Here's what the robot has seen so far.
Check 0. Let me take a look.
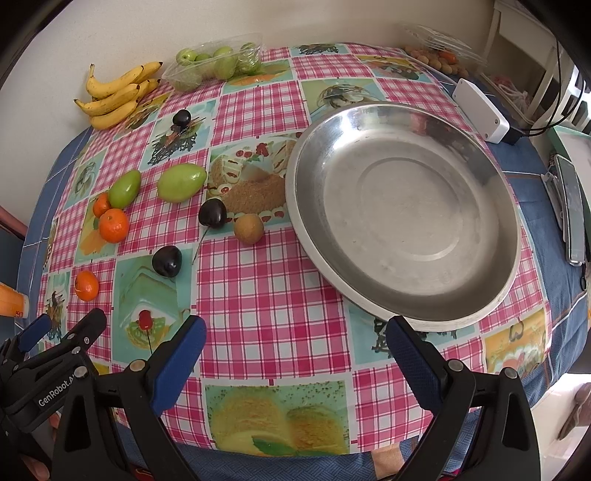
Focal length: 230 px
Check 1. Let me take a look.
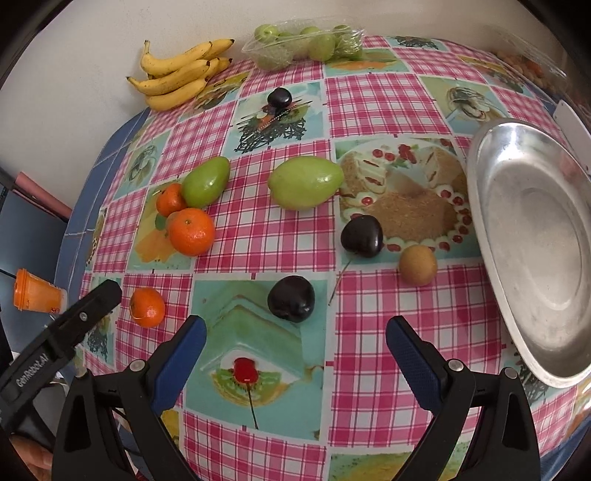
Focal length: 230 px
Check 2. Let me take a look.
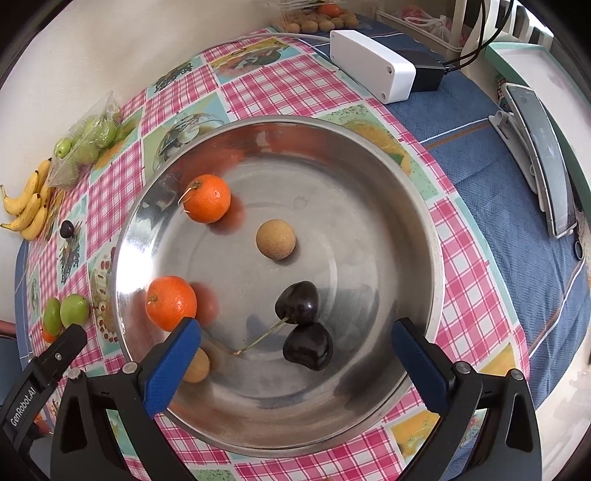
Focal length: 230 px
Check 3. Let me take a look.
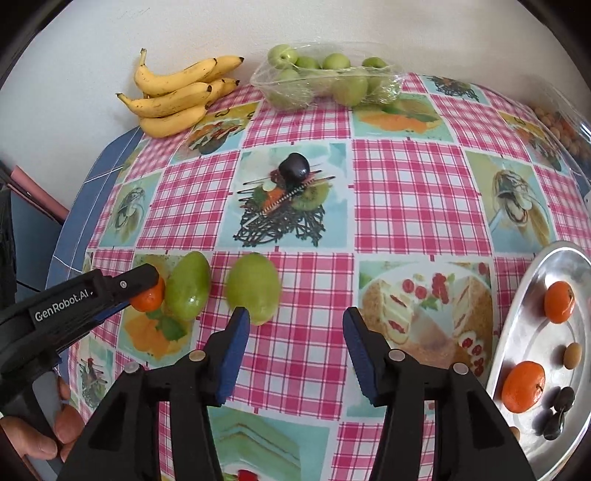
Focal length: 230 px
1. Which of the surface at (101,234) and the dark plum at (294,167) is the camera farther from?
the surface at (101,234)
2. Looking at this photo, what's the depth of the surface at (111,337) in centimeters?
around 19.6 centimeters
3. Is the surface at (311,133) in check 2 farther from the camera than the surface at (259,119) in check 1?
nope
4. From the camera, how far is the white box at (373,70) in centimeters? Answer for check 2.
around 15.8 centimeters
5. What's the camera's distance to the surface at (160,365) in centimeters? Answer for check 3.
around 17.1 centimeters
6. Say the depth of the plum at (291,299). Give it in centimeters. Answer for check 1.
around 13.5 centimeters
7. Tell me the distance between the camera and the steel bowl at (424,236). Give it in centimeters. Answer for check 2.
around 11.3 centimeters
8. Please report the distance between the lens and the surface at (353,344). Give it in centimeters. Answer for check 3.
around 9.0 centimeters
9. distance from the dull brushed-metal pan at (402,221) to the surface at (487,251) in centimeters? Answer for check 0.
around 9.8 centimeters
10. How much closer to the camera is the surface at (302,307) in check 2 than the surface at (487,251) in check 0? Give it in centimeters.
3.9 centimeters
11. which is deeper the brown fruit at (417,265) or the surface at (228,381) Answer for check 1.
the surface at (228,381)
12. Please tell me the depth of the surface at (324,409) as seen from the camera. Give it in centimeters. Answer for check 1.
around 12.4 centimeters
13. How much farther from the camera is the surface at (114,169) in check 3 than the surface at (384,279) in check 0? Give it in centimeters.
18.2 centimeters
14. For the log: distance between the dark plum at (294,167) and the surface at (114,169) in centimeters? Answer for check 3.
around 44.3 centimeters
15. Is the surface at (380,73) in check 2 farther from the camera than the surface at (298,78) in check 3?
nope
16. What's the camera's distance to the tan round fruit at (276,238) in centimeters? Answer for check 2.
around 13.9 centimeters
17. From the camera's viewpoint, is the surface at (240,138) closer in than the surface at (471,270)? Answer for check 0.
nope
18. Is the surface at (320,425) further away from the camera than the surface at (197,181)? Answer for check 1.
nope
